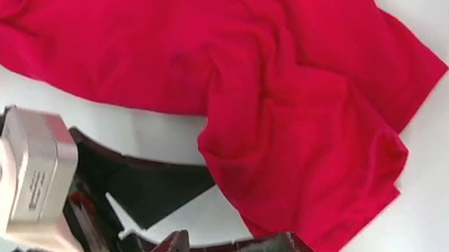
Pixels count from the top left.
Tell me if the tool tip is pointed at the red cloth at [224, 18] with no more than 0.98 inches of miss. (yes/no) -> No.
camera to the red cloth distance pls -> Approx. 12.1 inches.
